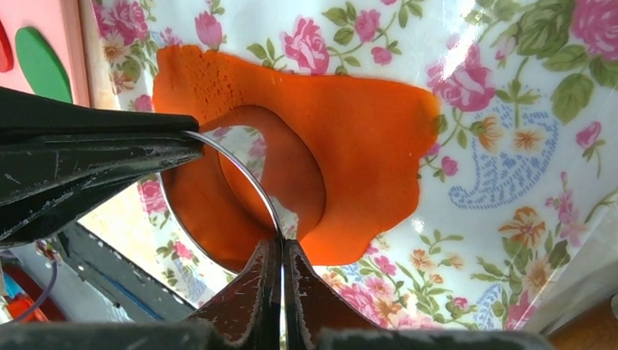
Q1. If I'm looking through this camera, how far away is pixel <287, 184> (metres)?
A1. About 0.147 metres.

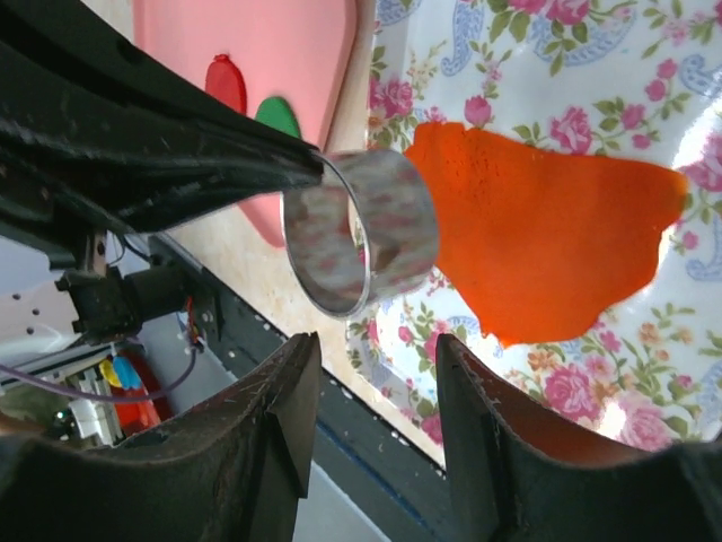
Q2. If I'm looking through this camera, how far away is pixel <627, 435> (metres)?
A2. About 0.221 metres.

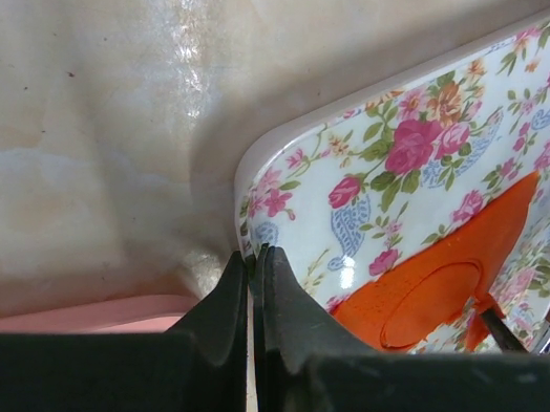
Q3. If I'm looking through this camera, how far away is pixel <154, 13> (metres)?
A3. About 0.098 metres.

